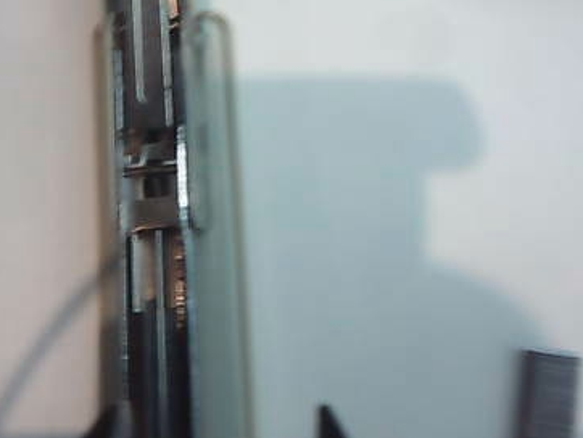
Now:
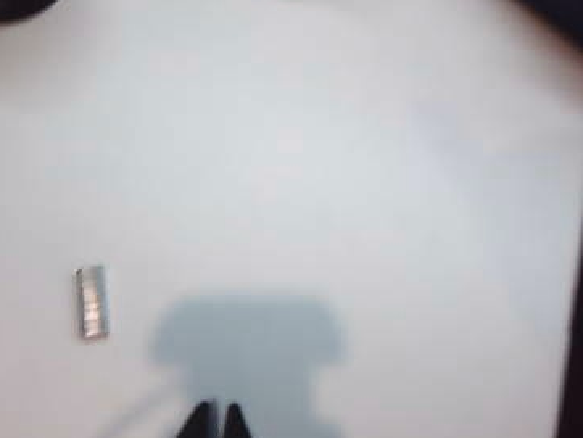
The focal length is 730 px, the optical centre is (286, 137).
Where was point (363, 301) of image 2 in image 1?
out of view
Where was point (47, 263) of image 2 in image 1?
[476, 316]
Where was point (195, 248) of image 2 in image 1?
out of view
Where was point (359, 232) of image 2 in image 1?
out of view
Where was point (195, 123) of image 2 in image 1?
out of view
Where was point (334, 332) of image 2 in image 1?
out of view
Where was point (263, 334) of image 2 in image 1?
out of view
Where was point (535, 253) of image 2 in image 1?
out of view
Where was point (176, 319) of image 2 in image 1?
out of view
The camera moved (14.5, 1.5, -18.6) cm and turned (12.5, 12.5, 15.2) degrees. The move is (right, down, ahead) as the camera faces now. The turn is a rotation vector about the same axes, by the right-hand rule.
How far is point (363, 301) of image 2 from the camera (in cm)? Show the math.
Same point in image 1: out of view, so can't triangulate
Depth ~ 38.6 cm
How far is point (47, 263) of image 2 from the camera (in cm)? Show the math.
Same point in image 1: (476, 316)
Lens distortion: small
Without the rotation = (476, 316) rotated by (-12.5, -12.5, -15.2) degrees = (384, 446)
Parallax in x = 384 - 47 = 337 px
Pixels from centre = 384 - 286 = 98 px
Depth = (focal length * move right - pixels from centre * move ahead) / parallax = (730 * 14.5 - 98 * (-18.6)) / 337 = (10585 - (-1822.8)) / 337 = 12407.8 / 337 = 36.8 cm
